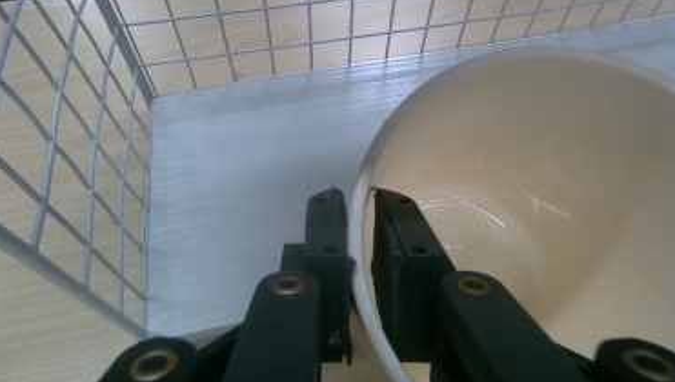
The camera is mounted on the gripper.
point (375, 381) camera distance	16.6cm
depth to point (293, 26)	30.9cm
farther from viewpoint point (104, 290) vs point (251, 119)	point (251, 119)
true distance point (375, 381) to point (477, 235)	7.7cm
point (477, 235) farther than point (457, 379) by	11.2cm
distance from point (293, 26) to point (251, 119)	11.6cm
